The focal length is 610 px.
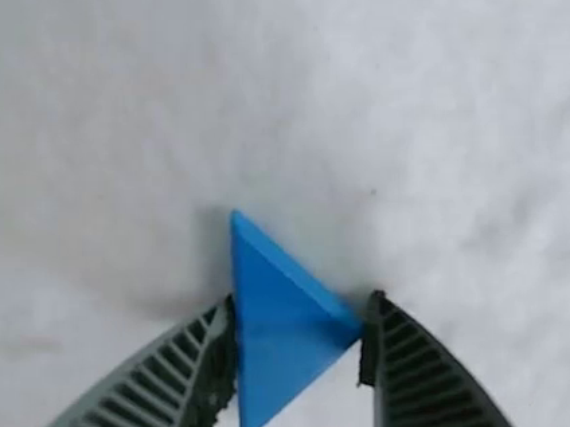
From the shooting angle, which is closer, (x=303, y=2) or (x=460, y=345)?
(x=303, y=2)

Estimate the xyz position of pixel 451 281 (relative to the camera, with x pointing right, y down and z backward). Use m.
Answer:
(0.032, 0.013, -0.119)

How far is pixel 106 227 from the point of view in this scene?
0.370 feet

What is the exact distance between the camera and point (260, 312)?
112mm

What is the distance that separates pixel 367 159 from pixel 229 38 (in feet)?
0.106

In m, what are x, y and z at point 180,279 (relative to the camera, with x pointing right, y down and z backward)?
(-0.020, 0.013, -0.117)

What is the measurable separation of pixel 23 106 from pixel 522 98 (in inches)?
3.44

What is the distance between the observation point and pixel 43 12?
3.97 inches

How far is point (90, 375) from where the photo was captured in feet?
0.402

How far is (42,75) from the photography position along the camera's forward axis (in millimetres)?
104

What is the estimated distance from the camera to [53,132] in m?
0.107

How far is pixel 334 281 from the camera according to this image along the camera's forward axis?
11.8 centimetres

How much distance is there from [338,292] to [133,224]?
4.1 centimetres

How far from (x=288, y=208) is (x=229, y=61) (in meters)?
0.029

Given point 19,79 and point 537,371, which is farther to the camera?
point 537,371

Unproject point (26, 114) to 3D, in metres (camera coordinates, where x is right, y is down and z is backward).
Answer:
(-0.045, -0.017, -0.106)

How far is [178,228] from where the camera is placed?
0.113 meters

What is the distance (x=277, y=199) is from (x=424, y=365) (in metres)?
0.039

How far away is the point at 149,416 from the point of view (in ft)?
0.292
